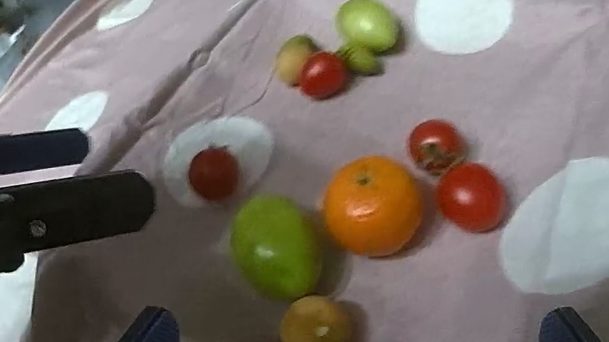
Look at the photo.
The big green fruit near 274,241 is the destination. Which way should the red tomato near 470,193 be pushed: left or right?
left
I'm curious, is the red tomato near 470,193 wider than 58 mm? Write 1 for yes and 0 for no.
0
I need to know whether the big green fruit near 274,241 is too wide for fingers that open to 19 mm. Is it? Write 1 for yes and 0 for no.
1
